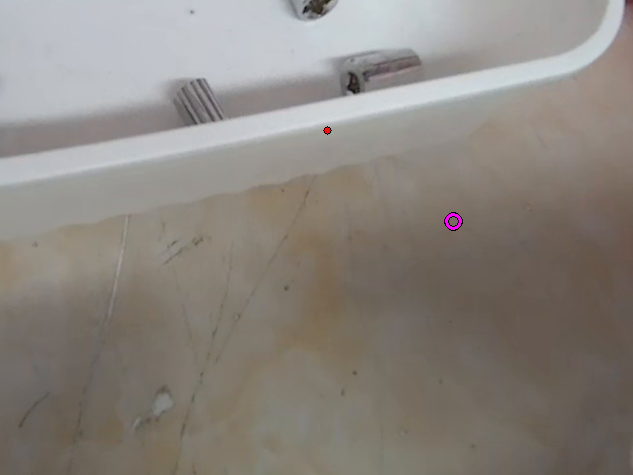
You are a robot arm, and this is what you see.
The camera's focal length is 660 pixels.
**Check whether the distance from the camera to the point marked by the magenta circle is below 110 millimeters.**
No

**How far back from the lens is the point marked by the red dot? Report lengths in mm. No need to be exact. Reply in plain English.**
Maybe 166 millimeters.

